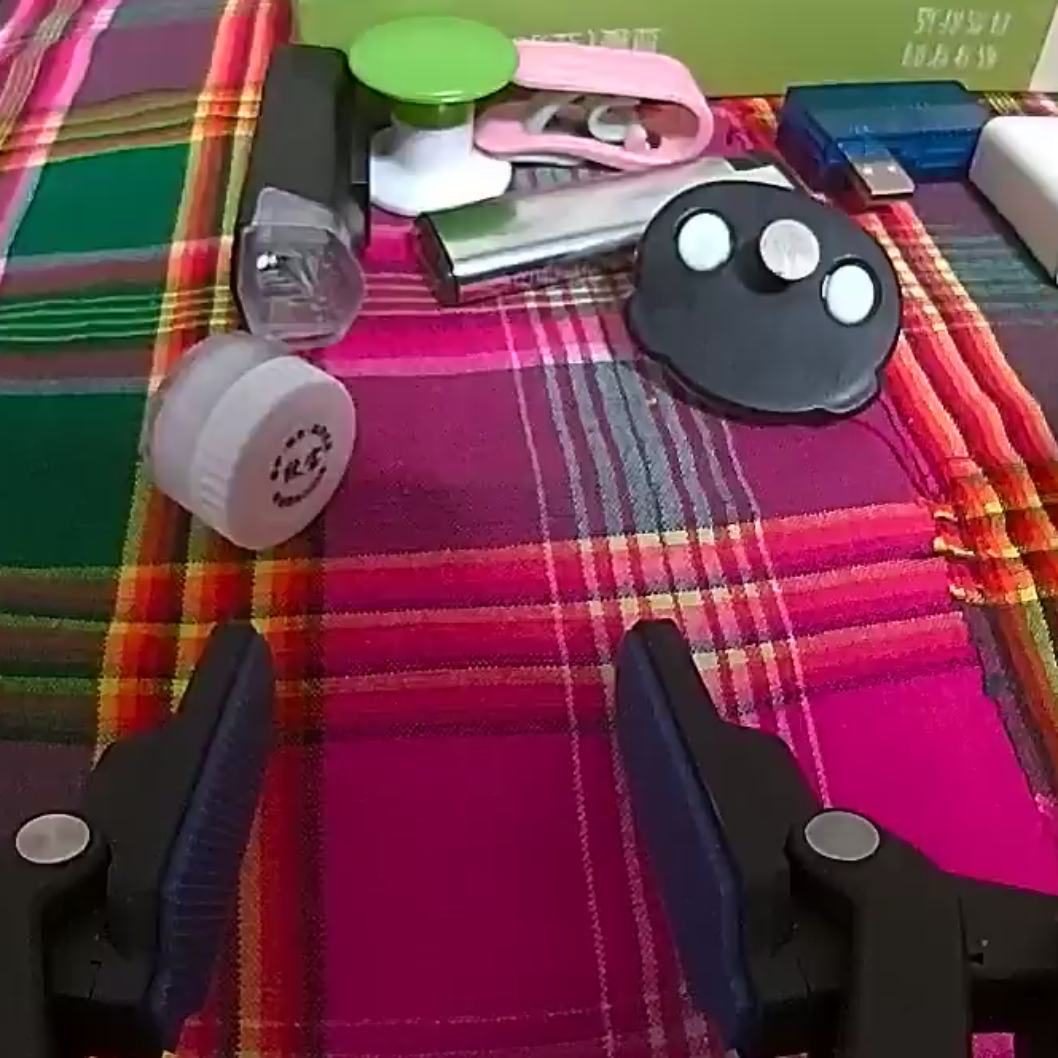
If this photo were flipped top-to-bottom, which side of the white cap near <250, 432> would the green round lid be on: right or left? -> Right.
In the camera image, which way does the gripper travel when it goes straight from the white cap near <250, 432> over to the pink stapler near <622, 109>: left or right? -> Right.
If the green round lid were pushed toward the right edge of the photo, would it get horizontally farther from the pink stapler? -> No.
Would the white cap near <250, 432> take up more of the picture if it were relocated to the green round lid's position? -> No.
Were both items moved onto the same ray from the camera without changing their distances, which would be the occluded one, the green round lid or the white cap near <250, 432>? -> The green round lid.
